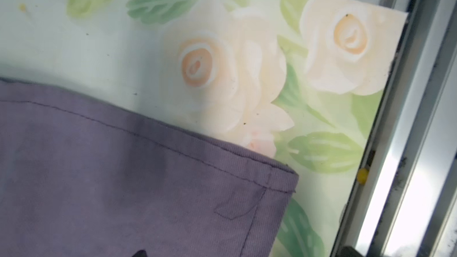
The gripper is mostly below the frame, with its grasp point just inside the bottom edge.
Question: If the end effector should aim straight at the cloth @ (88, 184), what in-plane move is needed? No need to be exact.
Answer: Left 11cm, then up 0cm

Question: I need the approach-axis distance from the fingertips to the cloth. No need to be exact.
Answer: Approx. 5cm

